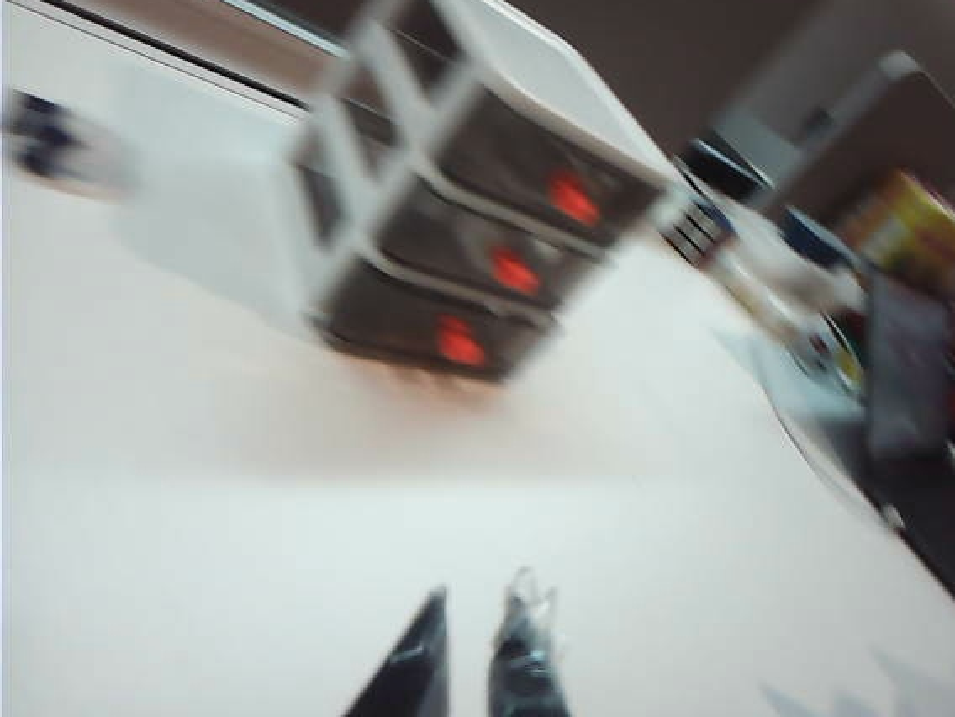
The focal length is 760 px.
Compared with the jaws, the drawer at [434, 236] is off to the left.
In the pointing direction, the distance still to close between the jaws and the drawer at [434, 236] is 27.7 cm.
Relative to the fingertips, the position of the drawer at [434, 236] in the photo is higher.
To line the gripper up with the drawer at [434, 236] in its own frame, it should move 5.1 cm to the left and 6.7 cm down.
